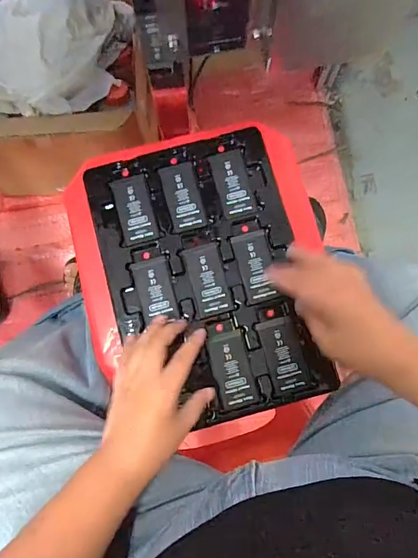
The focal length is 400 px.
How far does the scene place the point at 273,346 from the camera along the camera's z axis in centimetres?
46.7

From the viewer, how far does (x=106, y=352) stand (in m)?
0.471

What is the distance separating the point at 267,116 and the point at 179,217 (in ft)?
2.155

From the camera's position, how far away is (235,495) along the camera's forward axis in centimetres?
30.3

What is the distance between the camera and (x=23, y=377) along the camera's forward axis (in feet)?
1.518

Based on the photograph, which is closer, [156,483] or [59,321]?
[156,483]

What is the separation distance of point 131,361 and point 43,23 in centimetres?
59.0

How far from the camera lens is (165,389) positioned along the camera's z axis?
370 millimetres

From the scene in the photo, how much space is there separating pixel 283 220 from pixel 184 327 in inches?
7.16

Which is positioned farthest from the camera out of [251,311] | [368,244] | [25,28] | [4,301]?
[368,244]

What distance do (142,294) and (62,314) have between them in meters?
0.273

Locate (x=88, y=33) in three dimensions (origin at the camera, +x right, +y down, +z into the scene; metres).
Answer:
(-0.211, -0.430, 0.707)

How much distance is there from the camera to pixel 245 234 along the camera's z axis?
0.488 metres

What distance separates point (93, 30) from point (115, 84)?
9.4 cm

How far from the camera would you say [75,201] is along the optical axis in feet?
1.639

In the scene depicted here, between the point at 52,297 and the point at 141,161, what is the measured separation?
594 mm

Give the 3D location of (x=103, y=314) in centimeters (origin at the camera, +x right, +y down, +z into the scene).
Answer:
(-12.4, 4.2, 47.3)

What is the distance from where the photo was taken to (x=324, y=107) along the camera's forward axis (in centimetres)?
101.2

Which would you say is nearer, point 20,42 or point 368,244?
point 20,42

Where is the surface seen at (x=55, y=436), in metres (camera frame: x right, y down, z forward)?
(-0.160, 0.164, 0.422)

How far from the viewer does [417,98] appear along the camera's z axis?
105.8cm

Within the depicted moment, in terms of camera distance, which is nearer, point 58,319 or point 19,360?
point 19,360

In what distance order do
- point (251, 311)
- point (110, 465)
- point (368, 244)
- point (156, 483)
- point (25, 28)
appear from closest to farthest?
point (110, 465), point (156, 483), point (251, 311), point (25, 28), point (368, 244)
